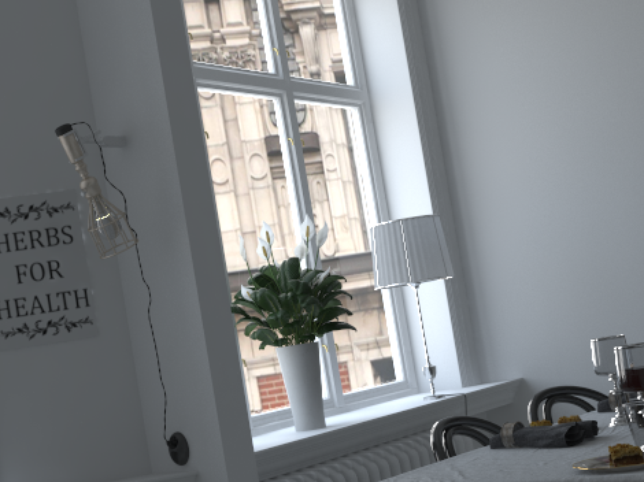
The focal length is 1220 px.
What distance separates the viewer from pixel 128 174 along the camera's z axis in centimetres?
367

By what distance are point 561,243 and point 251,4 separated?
1778mm

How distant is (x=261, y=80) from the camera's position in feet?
16.8

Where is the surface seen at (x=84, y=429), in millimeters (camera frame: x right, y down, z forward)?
(-719, 570, 3610)

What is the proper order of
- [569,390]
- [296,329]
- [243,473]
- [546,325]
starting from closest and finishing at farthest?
[243,473] → [569,390] → [296,329] → [546,325]

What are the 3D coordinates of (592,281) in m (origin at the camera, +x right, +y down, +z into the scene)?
(1.21, 0.19, 5.67)

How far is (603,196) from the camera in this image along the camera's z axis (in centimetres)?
567

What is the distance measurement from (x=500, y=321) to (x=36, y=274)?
9.04ft

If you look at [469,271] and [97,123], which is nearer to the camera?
[97,123]

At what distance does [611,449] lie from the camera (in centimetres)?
231

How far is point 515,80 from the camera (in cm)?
579

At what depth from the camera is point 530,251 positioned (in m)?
5.75

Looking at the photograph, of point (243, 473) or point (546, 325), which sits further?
point (546, 325)

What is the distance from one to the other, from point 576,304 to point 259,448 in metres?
2.20

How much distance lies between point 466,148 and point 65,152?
2598mm

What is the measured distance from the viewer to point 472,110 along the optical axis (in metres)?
5.85

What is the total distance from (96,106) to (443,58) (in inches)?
99.6

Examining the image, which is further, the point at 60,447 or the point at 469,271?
the point at 469,271

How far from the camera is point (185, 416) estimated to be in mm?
3563

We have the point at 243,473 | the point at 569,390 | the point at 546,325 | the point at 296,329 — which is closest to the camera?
the point at 243,473

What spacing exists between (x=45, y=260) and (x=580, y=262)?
2862 mm

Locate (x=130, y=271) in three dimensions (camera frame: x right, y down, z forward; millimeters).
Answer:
(-583, 93, 3683)

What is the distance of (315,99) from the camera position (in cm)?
550
